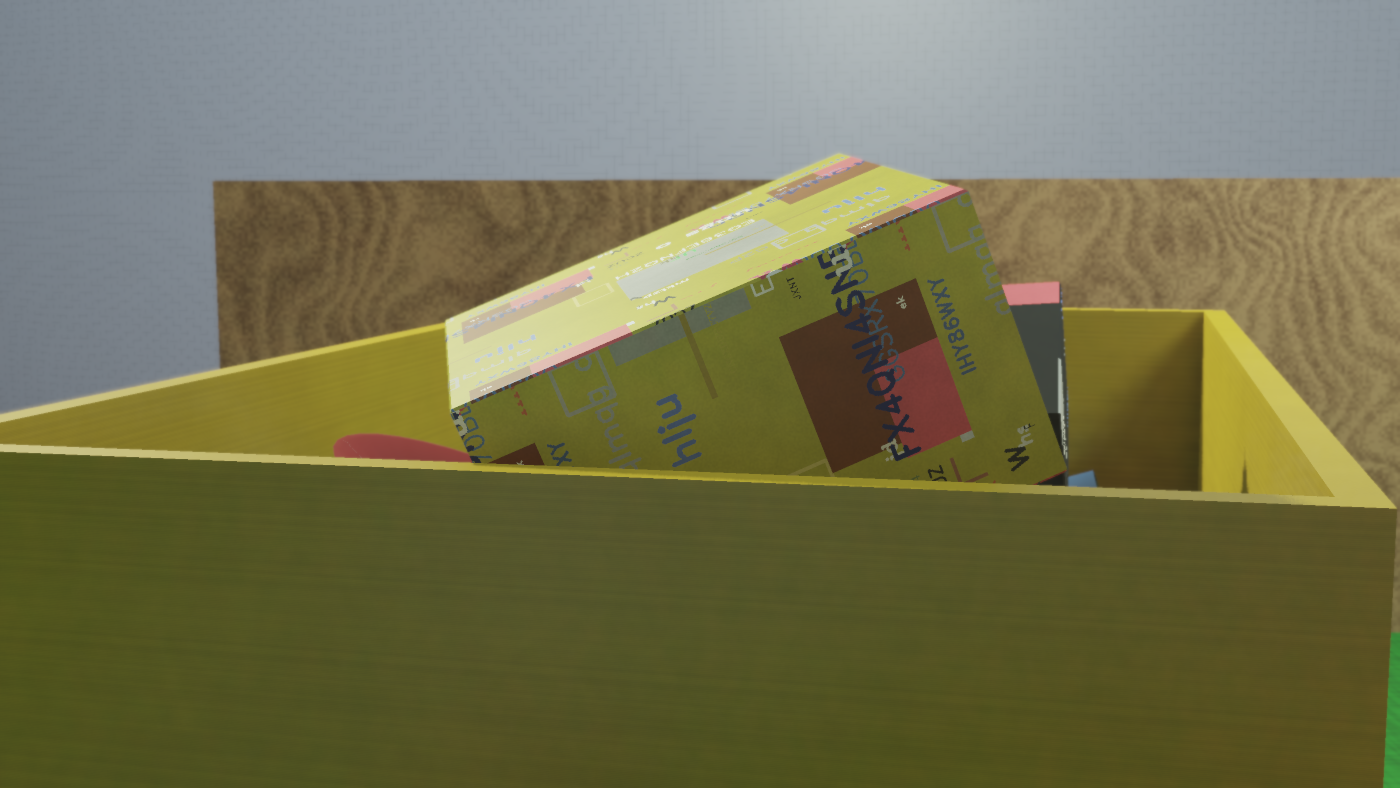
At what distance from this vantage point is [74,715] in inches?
17.89

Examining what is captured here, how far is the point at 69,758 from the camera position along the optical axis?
0.46 metres

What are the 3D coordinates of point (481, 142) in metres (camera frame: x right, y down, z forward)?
(-0.558, -0.643, 4.259)

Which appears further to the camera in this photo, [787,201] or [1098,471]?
[1098,471]

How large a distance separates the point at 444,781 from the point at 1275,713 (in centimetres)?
20.5

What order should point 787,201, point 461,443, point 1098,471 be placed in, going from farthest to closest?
point 1098,471
point 461,443
point 787,201

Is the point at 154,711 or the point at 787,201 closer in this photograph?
the point at 154,711

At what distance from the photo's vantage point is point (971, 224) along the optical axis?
451 millimetres

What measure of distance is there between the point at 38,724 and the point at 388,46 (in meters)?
4.02

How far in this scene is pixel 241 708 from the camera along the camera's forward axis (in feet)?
1.45

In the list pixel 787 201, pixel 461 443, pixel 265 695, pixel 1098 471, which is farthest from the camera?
pixel 1098 471

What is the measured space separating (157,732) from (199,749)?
1.3 cm

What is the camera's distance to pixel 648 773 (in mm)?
416

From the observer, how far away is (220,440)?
632 millimetres

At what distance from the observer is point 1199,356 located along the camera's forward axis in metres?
0.94

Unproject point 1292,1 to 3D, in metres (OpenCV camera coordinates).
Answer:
(1.304, -0.864, 3.668)

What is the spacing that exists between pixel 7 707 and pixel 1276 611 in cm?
33.3

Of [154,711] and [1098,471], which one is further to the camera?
[1098,471]

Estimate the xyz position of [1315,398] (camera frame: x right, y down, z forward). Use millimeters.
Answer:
(396, 3, 1071)

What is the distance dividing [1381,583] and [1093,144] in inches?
141.38

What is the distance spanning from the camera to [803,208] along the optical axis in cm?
51.4

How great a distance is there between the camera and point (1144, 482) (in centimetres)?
95.5

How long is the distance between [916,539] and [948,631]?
23mm
